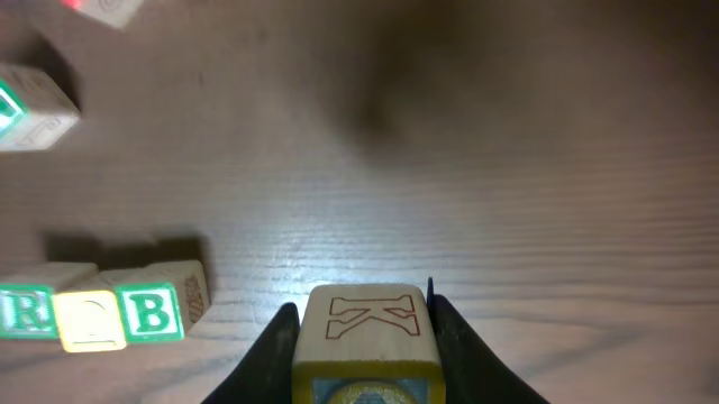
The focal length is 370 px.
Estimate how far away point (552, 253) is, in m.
0.19
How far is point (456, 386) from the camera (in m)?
0.07
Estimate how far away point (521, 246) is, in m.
0.19
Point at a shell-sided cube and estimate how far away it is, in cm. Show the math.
Location: (365, 351)
Opposite edges: (297, 343), (435, 343)
Apparent size = 435 - 297 = 138 px
Physical size ≈ 2.8 cm
Distance = focal length · physical size / apparent size = 370 · 2.8 / 138 = 7.5 cm
